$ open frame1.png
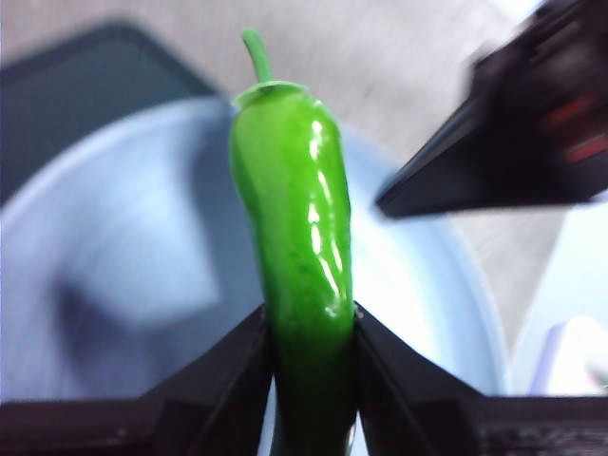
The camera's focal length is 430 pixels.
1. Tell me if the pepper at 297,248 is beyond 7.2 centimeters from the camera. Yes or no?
yes
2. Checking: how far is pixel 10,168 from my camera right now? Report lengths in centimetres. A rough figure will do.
28 centimeters
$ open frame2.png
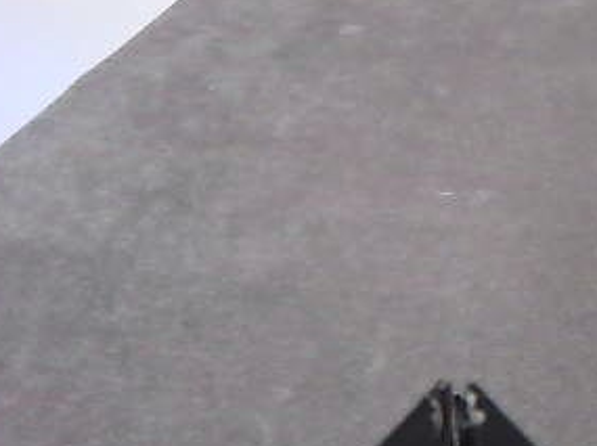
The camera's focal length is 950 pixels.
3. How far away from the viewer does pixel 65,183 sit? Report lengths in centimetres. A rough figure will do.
47 centimeters
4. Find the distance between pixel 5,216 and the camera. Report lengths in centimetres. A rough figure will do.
45 centimeters
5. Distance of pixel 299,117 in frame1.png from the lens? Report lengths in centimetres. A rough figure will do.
11 centimeters
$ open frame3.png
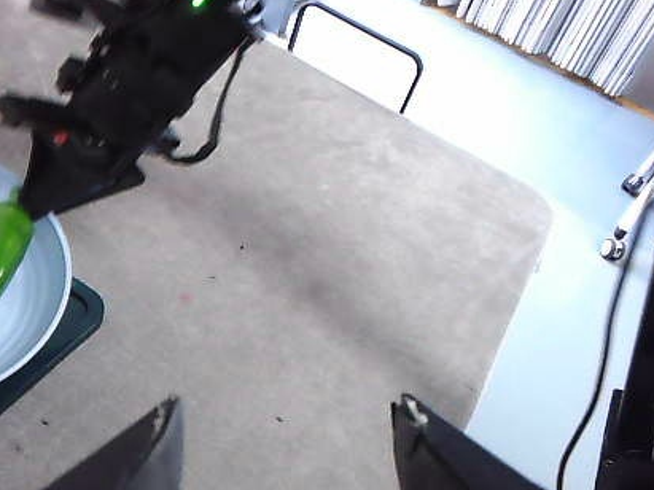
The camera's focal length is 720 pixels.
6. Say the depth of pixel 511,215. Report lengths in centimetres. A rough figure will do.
86 centimeters
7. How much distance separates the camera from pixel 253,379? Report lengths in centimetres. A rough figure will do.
56 centimeters
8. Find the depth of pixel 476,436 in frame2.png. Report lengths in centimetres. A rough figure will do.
11 centimeters
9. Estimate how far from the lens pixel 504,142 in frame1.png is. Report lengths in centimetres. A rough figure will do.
16 centimeters
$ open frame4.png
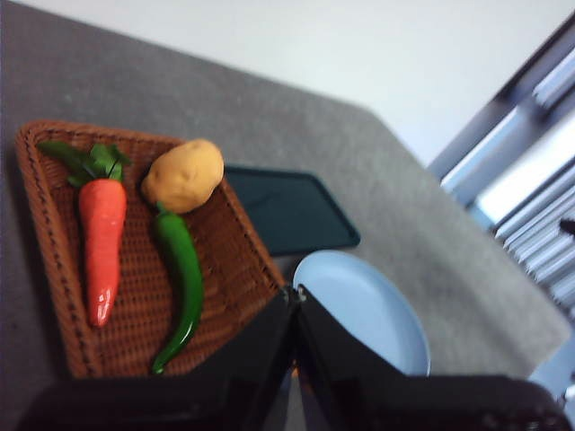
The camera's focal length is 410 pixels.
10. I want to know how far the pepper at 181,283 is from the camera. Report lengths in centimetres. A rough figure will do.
37 centimeters
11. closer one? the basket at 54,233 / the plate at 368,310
the basket
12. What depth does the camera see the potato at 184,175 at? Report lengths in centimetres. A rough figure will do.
41 centimeters
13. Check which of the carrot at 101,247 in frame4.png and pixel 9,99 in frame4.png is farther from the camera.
pixel 9,99 in frame4.png
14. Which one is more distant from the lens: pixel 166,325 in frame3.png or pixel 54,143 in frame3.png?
pixel 166,325 in frame3.png
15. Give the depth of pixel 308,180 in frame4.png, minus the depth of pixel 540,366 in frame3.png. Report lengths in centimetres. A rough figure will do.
-119 centimeters
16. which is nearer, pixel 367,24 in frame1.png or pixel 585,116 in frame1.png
pixel 585,116 in frame1.png
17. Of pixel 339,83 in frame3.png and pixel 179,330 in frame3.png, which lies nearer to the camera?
pixel 179,330 in frame3.png
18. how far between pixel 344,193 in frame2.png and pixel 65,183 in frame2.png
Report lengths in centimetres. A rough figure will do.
13 centimeters
